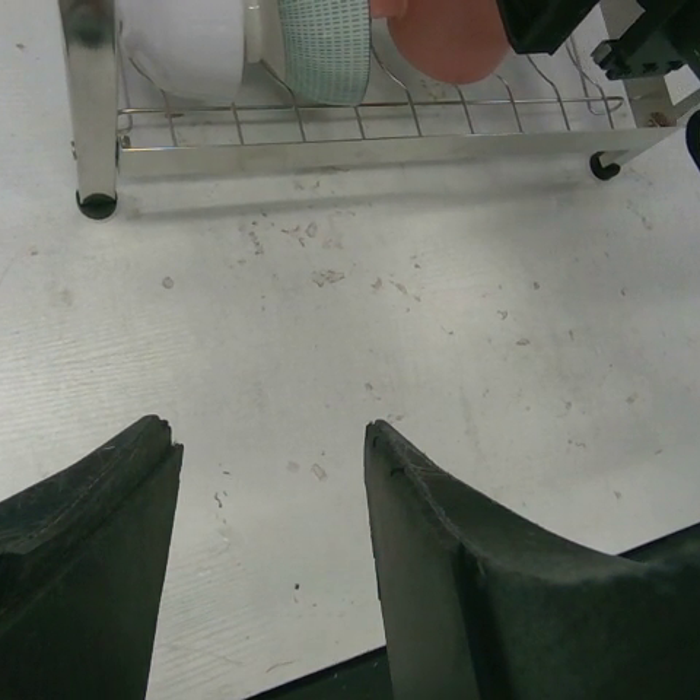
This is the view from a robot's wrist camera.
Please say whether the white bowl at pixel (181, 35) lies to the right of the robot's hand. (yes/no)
no
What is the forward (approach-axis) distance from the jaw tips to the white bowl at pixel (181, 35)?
21.1 cm
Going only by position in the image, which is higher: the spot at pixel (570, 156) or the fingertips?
the spot at pixel (570, 156)
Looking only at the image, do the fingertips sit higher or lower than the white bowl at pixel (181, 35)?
lower
